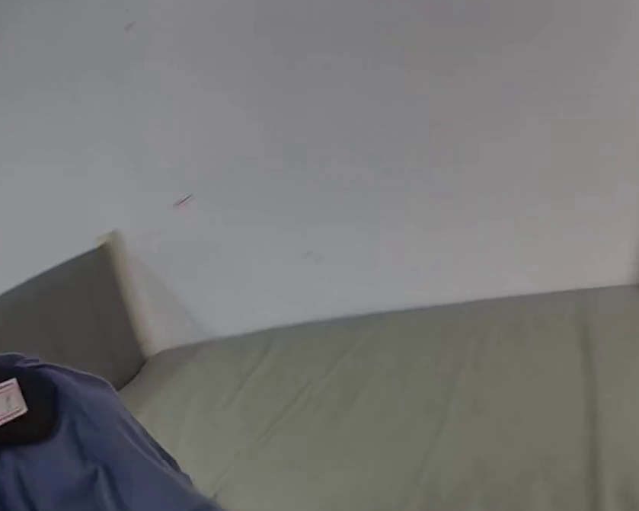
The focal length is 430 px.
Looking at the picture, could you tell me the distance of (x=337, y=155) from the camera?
1.047 metres

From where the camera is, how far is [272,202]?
1.119 m

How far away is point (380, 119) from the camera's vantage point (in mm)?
1001

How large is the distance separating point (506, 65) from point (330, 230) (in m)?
0.574

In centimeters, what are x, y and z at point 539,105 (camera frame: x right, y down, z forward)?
(47.2, -37.1, 88.6)

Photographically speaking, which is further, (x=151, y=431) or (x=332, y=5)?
(x=332, y=5)

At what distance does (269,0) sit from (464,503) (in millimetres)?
1142

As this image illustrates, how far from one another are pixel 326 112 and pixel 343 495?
84.3 cm

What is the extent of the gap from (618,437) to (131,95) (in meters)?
1.375

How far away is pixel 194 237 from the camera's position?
1203mm

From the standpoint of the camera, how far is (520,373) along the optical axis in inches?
24.70

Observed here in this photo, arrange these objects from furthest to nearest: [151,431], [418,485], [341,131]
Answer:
1. [341,131]
2. [151,431]
3. [418,485]

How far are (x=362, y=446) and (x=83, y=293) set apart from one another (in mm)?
889

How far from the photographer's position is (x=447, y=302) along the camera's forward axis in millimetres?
1040

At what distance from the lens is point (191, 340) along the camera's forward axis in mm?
1280

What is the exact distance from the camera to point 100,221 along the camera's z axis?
1.280m

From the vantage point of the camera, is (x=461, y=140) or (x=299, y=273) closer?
(x=461, y=140)

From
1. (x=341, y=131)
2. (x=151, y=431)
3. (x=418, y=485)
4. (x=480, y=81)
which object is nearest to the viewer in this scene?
(x=418, y=485)

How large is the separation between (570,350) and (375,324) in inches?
18.47

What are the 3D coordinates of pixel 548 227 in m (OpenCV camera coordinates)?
(0.534, -0.087, 0.936)

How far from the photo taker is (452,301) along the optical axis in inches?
40.78

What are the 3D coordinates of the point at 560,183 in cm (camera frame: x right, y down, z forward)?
(54.4, -19.5, 90.8)

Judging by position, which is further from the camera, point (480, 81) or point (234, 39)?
point (234, 39)
